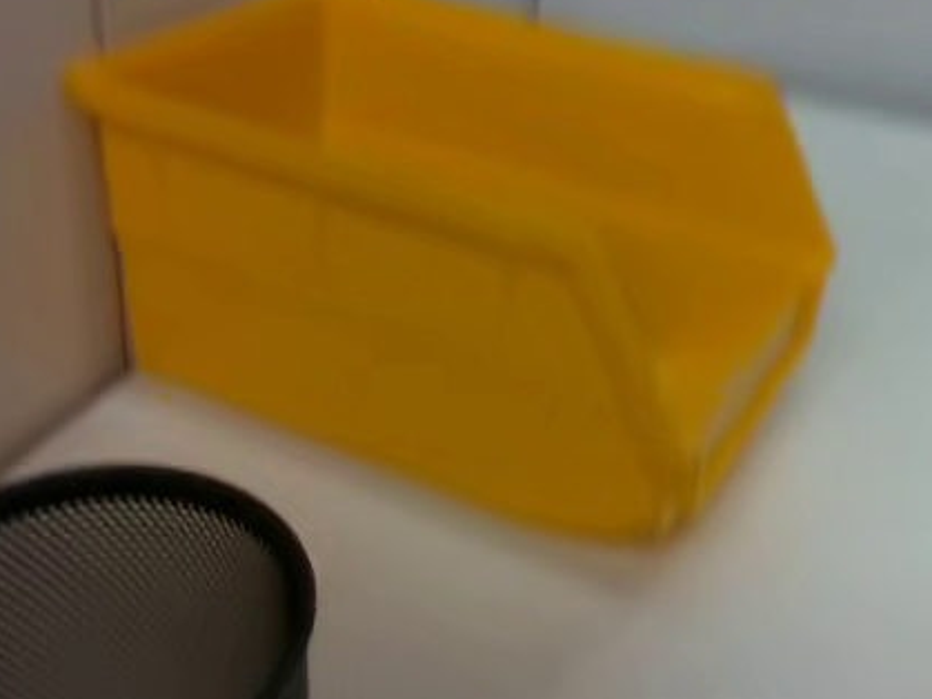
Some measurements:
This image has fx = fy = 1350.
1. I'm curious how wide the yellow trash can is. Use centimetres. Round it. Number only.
16
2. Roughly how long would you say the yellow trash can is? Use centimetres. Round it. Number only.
24
